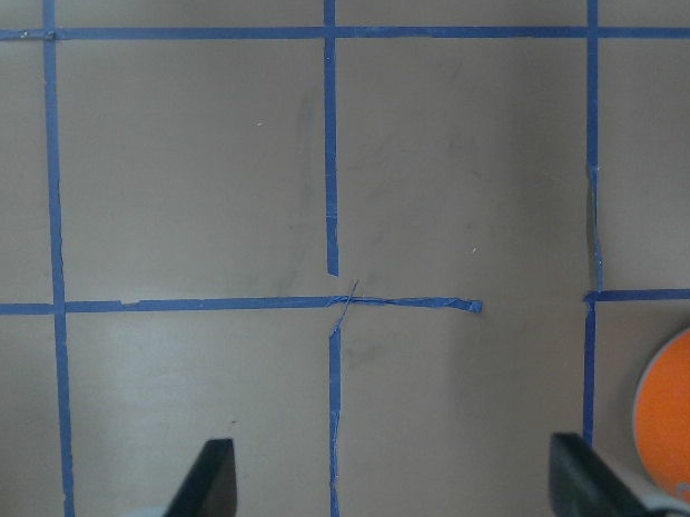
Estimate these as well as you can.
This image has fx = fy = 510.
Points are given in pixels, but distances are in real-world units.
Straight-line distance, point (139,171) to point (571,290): 0.407 m.
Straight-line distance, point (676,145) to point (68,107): 0.547 m.
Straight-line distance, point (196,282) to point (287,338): 0.097 m.
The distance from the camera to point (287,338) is 0.473 m.
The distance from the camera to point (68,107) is 0.453 m.
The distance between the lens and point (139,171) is 0.458 m.
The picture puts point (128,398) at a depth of 0.473 m.
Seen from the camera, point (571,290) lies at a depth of 0.474 m.
